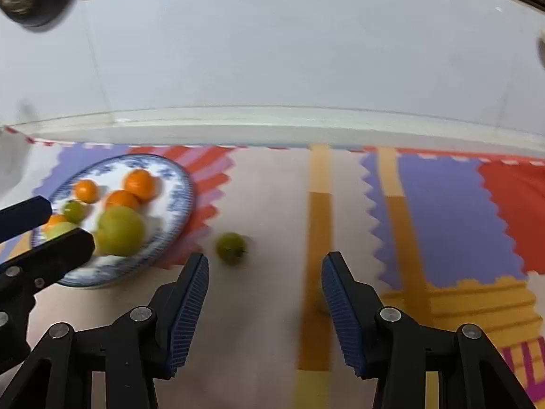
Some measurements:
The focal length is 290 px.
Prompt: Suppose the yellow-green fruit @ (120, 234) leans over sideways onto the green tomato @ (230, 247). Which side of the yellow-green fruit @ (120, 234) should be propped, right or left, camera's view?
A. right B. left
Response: A.

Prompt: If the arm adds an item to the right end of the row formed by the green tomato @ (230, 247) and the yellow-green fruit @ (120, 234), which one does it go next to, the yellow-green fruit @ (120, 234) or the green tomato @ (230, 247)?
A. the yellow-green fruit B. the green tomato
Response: B.

